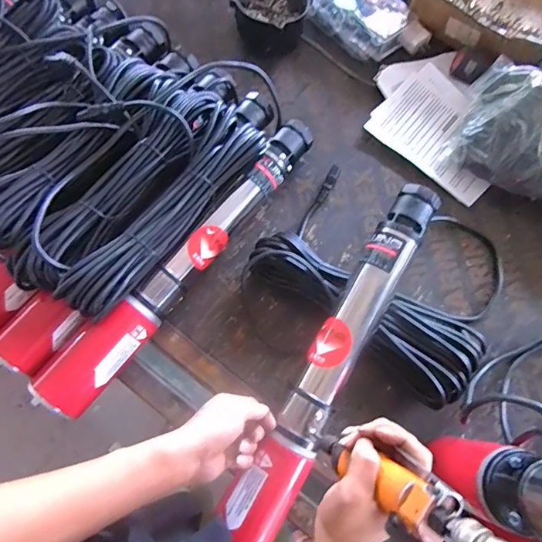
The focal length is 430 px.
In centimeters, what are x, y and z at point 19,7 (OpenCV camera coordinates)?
(-38.8, -40.7, 67.1)

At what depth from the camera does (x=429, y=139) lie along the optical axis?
2.399 feet

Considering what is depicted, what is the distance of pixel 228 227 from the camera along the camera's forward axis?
0.639 metres

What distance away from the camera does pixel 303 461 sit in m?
0.517

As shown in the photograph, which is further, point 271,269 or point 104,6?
point 104,6

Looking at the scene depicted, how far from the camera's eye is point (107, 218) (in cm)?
57.8

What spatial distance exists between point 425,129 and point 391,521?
0.611m

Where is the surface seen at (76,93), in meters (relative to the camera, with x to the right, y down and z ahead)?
(-0.281, -0.257, 0.628)

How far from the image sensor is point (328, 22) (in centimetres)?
78.7

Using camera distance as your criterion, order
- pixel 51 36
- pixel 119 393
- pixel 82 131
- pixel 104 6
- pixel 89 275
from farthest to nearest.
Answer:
pixel 119 393, pixel 104 6, pixel 51 36, pixel 82 131, pixel 89 275

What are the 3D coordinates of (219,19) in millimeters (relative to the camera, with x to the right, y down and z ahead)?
(-97, -472, 815)

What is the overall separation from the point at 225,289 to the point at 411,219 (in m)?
0.286

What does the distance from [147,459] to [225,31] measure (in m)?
0.734

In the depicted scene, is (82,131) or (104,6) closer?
(82,131)

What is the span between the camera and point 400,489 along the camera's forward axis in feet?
1.111

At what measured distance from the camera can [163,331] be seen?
63.2 centimetres

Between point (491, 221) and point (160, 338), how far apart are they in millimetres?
552

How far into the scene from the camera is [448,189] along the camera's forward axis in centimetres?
71.3

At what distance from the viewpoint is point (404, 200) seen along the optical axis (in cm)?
58.8

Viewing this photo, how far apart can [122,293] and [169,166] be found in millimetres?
193

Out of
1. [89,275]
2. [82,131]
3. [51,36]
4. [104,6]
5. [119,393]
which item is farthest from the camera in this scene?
[119,393]

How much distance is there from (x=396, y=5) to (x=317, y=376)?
674 millimetres

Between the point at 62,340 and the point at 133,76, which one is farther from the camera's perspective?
the point at 133,76
